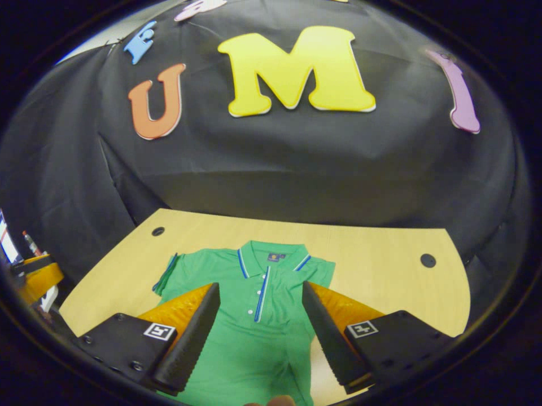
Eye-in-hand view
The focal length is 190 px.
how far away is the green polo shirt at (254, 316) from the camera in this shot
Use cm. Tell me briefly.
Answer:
The depth is 27.7 centimeters.
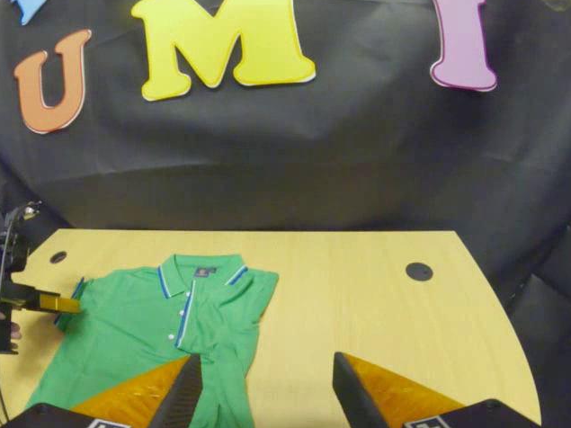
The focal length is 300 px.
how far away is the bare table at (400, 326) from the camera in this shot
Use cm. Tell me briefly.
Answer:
The depth is 37.7 centimeters.
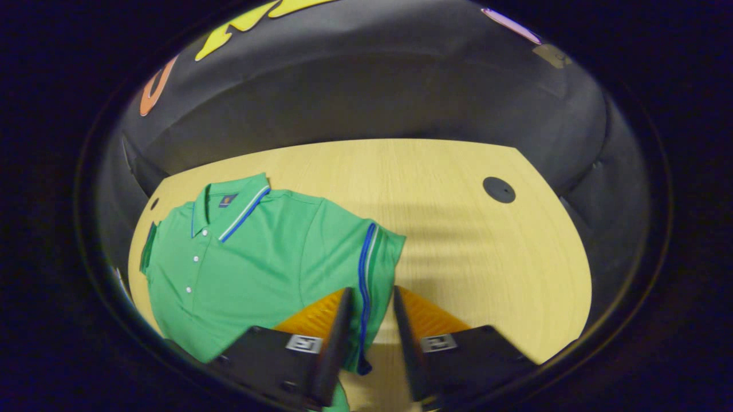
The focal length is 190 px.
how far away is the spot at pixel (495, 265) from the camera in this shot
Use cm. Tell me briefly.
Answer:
The depth is 14.1 centimeters.
